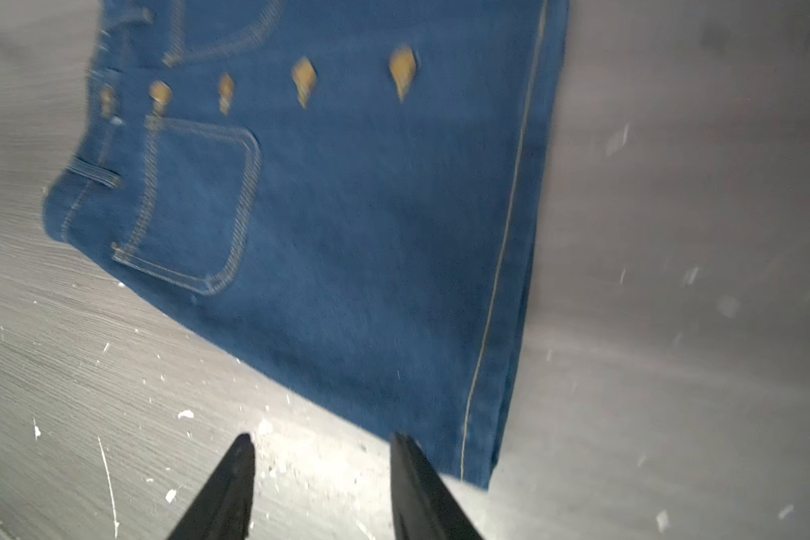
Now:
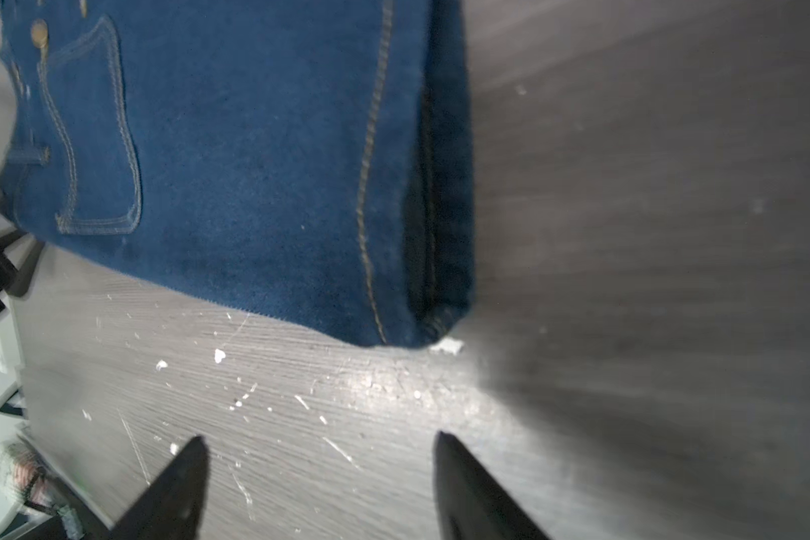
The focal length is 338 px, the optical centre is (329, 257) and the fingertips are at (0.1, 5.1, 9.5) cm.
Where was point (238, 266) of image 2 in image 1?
[332, 377]
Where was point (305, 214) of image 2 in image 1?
[401, 365]
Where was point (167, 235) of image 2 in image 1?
[252, 318]
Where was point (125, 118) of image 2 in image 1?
[247, 217]
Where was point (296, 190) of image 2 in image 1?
[396, 345]
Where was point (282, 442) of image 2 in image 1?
[310, 515]
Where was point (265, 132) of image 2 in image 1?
[380, 294]
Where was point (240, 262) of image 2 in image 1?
[335, 375]
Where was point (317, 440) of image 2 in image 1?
[346, 521]
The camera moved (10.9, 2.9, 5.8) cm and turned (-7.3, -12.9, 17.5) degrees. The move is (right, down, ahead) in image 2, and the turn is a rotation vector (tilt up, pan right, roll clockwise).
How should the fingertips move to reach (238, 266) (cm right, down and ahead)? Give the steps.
In image 1: (332, 377)
Lens distortion: small
Without the rotation = (332, 377) rotated by (7.3, 12.9, -17.5) degrees = (437, 316)
Disparity in x = 437 - 238 = 199 px
Pixels from centre = 437 - 329 = 108 px
Depth = (focal length · move right - pixels from centre · move ahead) / disparity = (338 · 10.9 - 108 · 5.8) / 199 = (3684.2 - 626.4) / 199 = 3057.8 / 199 = 15.4 cm
Right of the camera = (x - centre x) · depth / focal length = (238 - 329) · 15.4 / 338 = -4.1 cm
Down from the camera = (y - centre y) · depth / focal length = (266 - 257) · 15.4 / 338 = 0.4 cm
From the fingertips = (right, down, depth) - fingertips = (-4.1, 0.4, 15.4) - (0.1, 5.1, 9.5) = (-4.2, -4.7, 5.9) cm
Between the fingers? no
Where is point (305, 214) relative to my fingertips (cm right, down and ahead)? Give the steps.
In image 1: (401, 365)
Lens distortion: small
Without the rotation = (401, 365) rotated by (7.3, 12.9, -17.5) degrees = (507, 287)
Disparity in x = 507 - 305 = 202 px
Pixels from centre = 507 - 329 = 178 px
Depth = (focal length · move right - pixels from centre · move ahead) / disparity = (338 · 10.9 - 178 · 5.8) / 202 = (3684.2 - 1032.4) / 202 = 2651.8 / 202 = 13.1 cm
Right of the camera ≈ -0.9 cm
Down from the camera ≈ -1.5 cm
From the fingertips = (right, down, depth) - fingertips = (-0.9, -1.5, 13.1) - (0.1, 5.1, 9.5) = (-1.0, -6.6, 3.6) cm
Between the fingers? no
